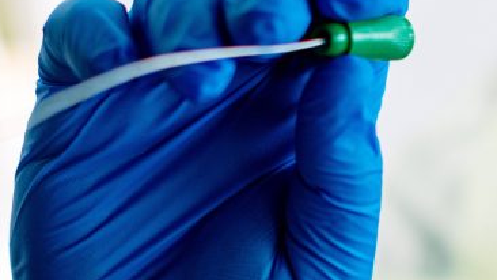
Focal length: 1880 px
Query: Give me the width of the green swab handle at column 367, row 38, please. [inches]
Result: In reality, the green swab handle at column 367, row 38 is 0.3 inches wide.
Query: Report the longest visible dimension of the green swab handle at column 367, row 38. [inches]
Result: The longest side of the green swab handle at column 367, row 38 is approximately 1.0 inches.
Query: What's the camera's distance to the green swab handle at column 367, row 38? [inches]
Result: The green swab handle at column 367, row 38 sits 16.9 inches from the camera.
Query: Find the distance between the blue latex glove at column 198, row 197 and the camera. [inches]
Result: The estimated depth of the blue latex glove at column 198, row 197 from the camera is 17.8 inches.
